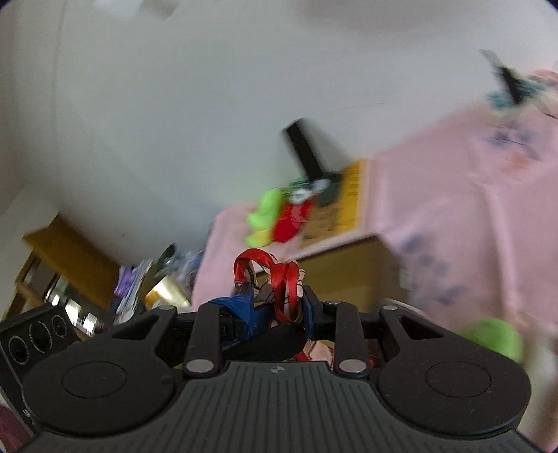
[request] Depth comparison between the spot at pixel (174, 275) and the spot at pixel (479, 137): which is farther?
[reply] the spot at pixel (174, 275)
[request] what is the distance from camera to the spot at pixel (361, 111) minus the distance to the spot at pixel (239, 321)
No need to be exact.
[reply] about 0.44 meters
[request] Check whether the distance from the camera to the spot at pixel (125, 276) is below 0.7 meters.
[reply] no
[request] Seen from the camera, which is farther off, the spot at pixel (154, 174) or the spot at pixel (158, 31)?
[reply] the spot at pixel (154, 174)
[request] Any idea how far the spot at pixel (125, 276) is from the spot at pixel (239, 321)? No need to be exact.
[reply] about 1.28 meters
